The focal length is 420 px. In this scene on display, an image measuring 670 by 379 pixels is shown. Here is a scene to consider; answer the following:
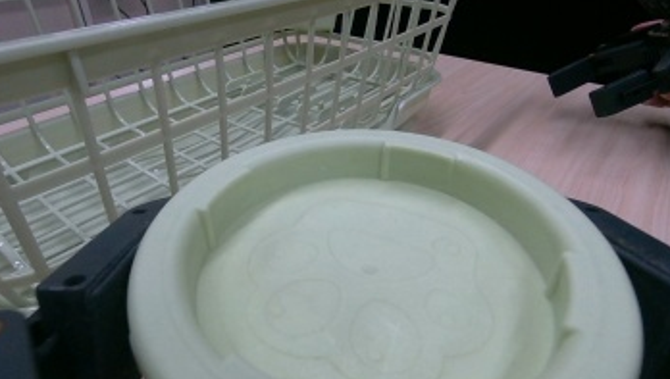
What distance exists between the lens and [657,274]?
0.07 metres

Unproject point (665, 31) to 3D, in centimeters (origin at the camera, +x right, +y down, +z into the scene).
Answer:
(28.0, -13.4, 35.7)

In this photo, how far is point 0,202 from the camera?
0.445ft

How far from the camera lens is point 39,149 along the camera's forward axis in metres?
0.31

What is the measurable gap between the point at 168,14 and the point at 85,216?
0.542 feet

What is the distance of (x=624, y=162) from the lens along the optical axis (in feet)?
1.19

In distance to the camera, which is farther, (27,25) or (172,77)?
(27,25)

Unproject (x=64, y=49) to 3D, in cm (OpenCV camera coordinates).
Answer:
(-8.0, -4.2, 12.1)

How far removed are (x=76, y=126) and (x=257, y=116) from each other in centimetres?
15.0

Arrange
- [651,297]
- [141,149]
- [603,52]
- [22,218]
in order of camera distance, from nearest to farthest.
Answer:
[651,297] < [22,218] < [141,149] < [603,52]

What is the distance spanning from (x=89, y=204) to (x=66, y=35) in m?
0.17

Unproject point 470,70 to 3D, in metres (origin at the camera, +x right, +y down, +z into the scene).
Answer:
(0.181, -0.160, 0.560)

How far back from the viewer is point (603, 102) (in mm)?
331

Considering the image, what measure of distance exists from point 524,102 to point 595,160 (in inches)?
5.07

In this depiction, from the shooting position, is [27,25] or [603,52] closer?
[603,52]

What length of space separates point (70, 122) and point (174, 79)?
95mm

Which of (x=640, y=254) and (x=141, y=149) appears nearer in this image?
(x=640, y=254)

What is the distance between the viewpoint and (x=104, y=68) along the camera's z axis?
0.14 meters

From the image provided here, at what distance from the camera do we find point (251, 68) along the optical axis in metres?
0.45

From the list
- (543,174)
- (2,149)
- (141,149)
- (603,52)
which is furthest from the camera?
(603,52)

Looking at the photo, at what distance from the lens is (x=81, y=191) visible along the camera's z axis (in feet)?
0.90

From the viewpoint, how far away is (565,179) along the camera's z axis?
1.124 ft

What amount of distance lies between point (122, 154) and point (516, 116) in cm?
40.1
